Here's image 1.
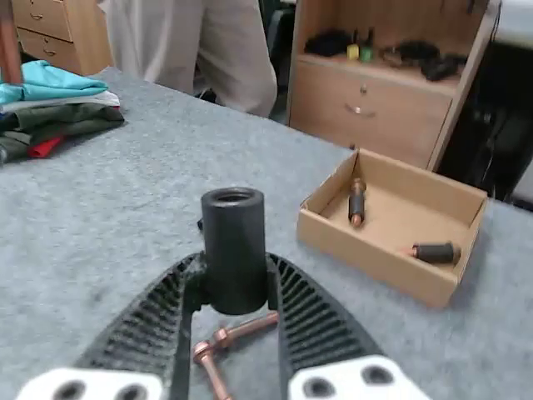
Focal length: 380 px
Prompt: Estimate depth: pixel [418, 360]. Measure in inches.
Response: 11.1 in

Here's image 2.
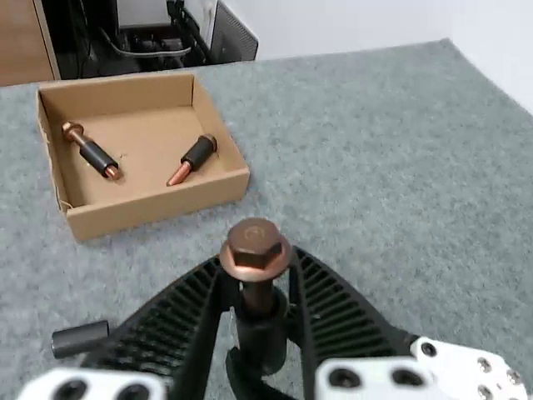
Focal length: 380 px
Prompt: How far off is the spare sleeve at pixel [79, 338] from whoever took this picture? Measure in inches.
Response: 10.1 in

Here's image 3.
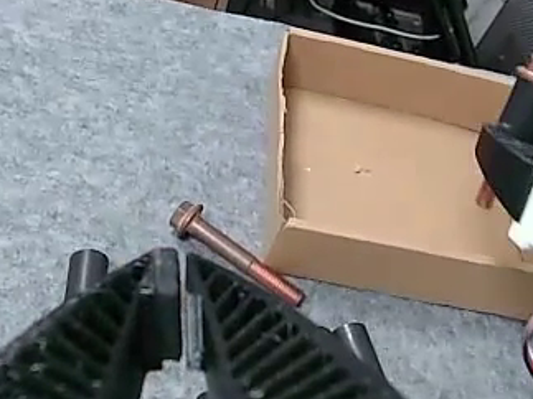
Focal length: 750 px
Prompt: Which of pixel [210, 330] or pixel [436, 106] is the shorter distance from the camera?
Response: Pixel [210, 330]

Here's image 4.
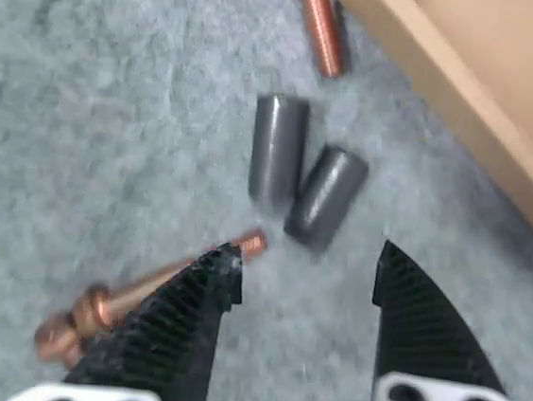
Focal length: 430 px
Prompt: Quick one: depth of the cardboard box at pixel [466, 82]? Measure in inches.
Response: 4.3 in

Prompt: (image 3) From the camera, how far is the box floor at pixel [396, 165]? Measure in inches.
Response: 17.3 in

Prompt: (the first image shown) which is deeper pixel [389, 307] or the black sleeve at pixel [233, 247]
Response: Pixel [389, 307]

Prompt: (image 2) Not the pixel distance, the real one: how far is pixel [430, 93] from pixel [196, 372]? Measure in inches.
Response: 21.6 in

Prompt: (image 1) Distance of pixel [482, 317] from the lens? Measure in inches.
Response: 12.4 in

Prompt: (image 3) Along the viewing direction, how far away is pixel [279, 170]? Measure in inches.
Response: 14.3 in

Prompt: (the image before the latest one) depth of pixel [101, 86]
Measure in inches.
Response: 16.9 in

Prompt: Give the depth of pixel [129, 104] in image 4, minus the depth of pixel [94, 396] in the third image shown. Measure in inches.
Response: 2.0 in

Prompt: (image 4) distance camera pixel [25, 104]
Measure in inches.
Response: 5.9 in

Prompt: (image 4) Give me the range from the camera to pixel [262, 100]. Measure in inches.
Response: 5.7 in

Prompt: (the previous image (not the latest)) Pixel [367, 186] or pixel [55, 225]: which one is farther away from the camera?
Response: Pixel [367, 186]

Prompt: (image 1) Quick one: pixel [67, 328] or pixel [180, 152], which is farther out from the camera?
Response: Pixel [180, 152]

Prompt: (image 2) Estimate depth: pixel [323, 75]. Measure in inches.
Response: 21.2 in

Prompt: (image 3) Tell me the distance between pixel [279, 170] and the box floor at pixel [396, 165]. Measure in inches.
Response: 4.0 in

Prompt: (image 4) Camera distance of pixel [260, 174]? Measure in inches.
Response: 5.9 in

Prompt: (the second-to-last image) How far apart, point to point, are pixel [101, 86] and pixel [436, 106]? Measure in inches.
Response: 8.0 in

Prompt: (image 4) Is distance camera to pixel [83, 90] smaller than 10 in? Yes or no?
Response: Yes

